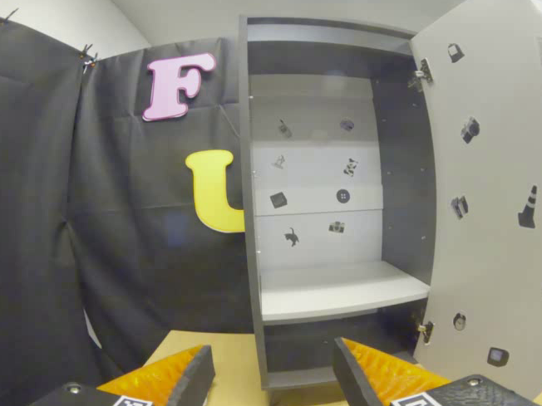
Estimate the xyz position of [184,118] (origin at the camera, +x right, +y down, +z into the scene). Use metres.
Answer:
(-0.330, -0.371, 0.936)

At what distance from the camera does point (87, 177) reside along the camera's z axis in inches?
34.21

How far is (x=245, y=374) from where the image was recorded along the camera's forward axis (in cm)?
65.8

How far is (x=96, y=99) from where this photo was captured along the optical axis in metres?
0.89

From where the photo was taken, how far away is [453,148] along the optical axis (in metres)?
0.41

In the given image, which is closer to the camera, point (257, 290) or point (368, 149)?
point (257, 290)

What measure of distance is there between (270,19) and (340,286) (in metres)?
0.70

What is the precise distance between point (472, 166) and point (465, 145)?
0.155 feet

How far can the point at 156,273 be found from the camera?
904 millimetres

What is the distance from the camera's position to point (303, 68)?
0.66 m

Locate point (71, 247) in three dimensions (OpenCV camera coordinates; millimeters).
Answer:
(-798, 194, 831)

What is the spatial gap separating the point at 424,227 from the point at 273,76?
0.64 metres

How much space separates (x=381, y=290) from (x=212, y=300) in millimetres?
650

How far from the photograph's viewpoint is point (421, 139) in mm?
525

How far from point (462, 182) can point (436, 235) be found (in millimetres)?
149

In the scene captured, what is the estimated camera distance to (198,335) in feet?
3.03

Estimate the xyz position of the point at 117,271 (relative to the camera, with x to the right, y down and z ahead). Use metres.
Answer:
(-0.605, 0.301, 0.887)

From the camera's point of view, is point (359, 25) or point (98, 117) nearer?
point (359, 25)

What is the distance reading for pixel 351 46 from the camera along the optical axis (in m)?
0.47

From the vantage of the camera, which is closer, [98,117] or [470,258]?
[470,258]

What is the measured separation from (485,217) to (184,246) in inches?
35.14
